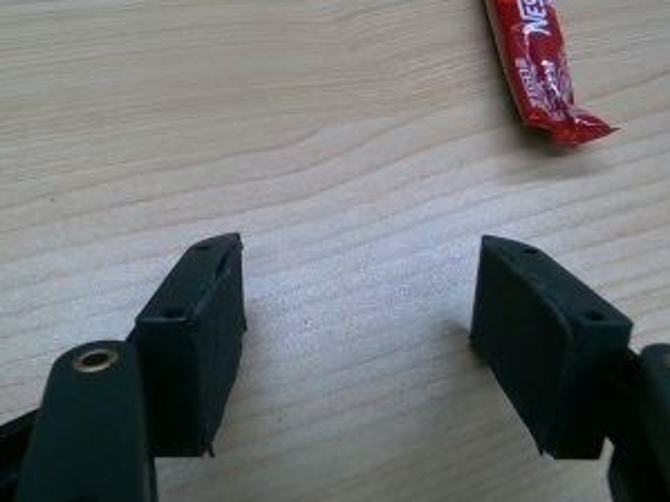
In three-dimensional space, how far apart are point (314, 209) and the red sachet @ (536, 54) in centimetres? Roughly is fine. 8 cm
Please estimate how far point (220, 218) lies from point (126, 30). (in centimetres) Roughly is fine. 8 cm
Which has the lower depth value, the red sachet @ (536, 54) or point (404, 14)? the red sachet @ (536, 54)
Compare point (124, 458) with point (296, 187): which one is closer to the camera? point (124, 458)
please estimate depth for point (314, 209)
(in centimetres) Roughly is fine. 13 cm
Along the viewing direction, how far away is point (220, 218) in centimetres? Roughly is fine. 13 cm
Between point (653, 113) and point (296, 187), how far is it in centimetres? Roughly is fine. 11 cm
How far apart are point (404, 14) and point (124, 458) in real space, point to point in centimetres? Roughly is fine. 17 cm
